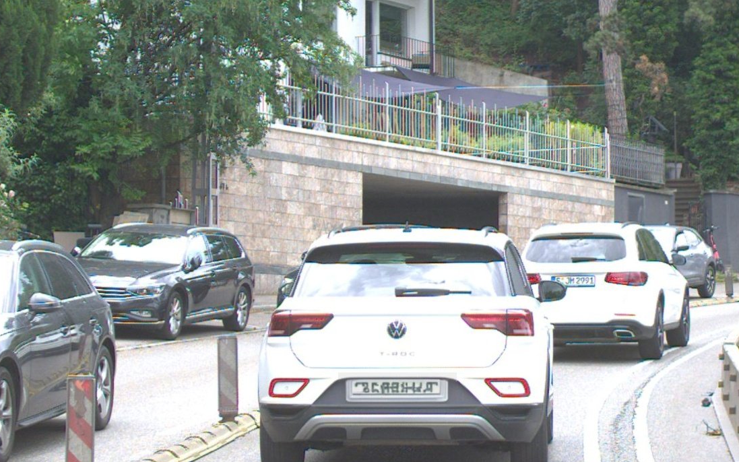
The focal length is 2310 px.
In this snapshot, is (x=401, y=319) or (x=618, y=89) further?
(x=618, y=89)

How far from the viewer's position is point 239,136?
133 ft

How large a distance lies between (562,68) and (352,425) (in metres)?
61.6

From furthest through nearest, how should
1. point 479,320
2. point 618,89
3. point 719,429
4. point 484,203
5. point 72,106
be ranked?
point 618,89
point 484,203
point 72,106
point 719,429
point 479,320

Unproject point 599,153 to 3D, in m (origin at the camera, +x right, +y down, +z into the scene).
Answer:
(5.87, -1.94, 58.77)

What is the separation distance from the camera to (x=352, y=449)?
43.3 feet

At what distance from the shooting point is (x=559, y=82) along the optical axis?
2833 inches

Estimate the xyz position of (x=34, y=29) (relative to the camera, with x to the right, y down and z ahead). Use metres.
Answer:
(-4.58, -2.74, 31.59)

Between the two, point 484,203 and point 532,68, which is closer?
point 484,203

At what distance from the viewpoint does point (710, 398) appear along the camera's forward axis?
70.6 ft

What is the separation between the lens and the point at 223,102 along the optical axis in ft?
130

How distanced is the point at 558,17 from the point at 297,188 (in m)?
29.3

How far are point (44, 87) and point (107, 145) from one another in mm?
7961

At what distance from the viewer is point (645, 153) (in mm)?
59041

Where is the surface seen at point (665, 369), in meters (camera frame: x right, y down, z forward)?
(3.32, 1.54, 25.78)

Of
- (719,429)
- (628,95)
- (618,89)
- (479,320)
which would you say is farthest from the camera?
(618,89)

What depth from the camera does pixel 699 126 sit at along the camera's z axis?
232ft

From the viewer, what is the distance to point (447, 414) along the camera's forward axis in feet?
42.8

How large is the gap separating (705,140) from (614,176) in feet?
48.9

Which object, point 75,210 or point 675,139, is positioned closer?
point 75,210

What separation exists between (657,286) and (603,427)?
8496 millimetres

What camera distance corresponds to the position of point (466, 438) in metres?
13.1

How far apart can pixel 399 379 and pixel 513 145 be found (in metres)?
46.9
